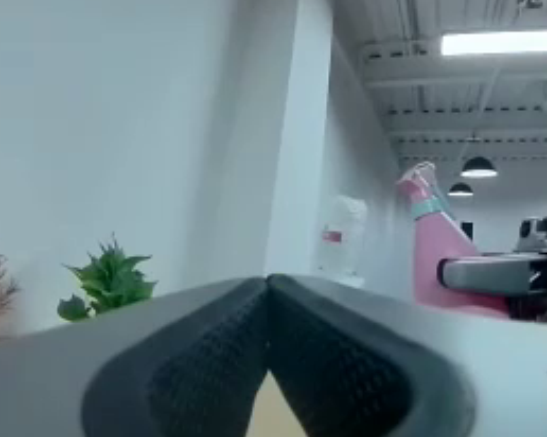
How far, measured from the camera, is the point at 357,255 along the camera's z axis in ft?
7.998

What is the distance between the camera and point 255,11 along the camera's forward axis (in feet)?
5.480

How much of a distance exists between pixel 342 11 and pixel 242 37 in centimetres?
215.8

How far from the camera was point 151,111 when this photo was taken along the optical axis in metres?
1.138

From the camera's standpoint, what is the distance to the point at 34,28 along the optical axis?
0.676 metres

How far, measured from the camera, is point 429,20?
2980 mm

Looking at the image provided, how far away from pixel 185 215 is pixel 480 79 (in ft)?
13.833

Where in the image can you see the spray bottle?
(439, 242)

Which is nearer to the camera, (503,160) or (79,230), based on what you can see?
(79,230)

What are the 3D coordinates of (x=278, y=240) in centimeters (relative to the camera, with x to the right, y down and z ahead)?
(2.6, 11.2, 163.7)

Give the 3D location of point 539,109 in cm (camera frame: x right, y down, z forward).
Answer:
(458.5, -155.8, 432.8)

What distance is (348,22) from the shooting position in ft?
10.603

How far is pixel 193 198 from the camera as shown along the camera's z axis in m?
1.444

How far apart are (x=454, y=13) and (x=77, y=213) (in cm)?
391.9

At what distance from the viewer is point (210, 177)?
1530 millimetres

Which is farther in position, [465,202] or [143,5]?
[465,202]

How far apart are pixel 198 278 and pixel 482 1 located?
3.690 meters

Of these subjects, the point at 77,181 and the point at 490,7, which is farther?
the point at 490,7
